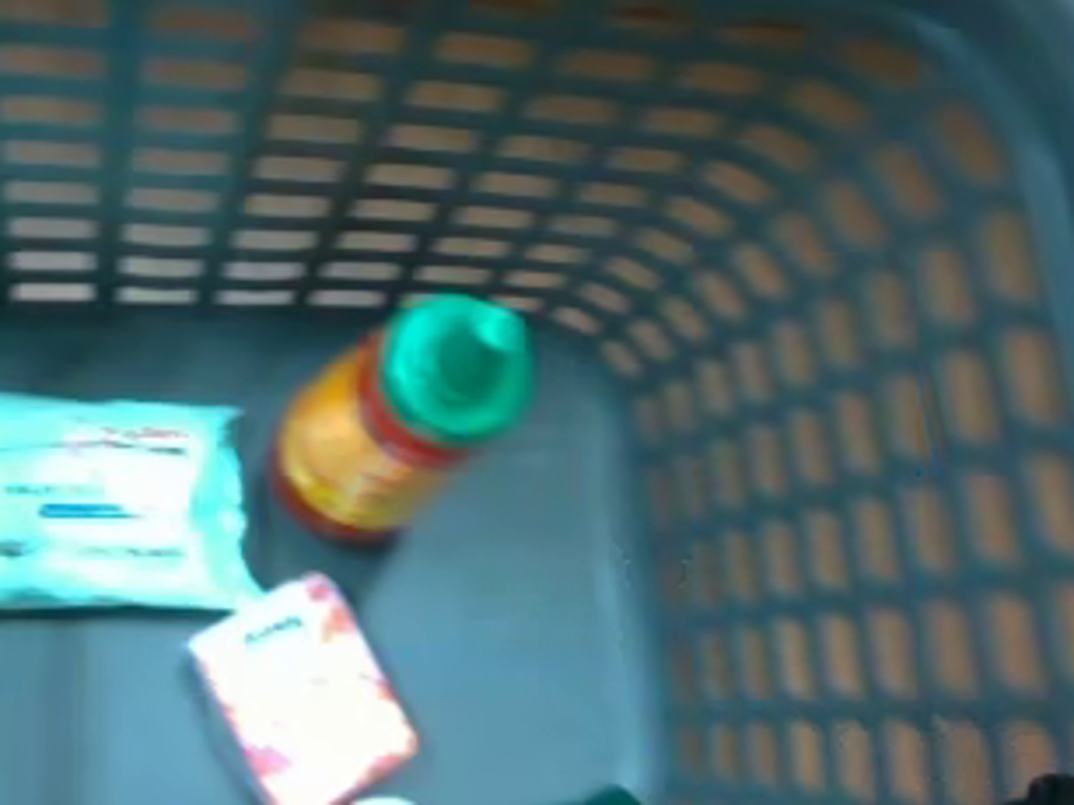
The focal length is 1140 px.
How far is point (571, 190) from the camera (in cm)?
37.5
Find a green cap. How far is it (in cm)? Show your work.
Pixel: (456, 344)
Edge pixels: (383, 369), (530, 369)
Span in pixels = 530 - 383 = 147 px
Real span ≈ 3.9 cm
Depth = focal length * real span / span in pixels = 1140 * 3.9 / 147 = 30.2 cm
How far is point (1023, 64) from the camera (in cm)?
29.3
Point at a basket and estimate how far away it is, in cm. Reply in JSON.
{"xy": [29, 99], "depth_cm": 29.5}
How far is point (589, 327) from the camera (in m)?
0.469
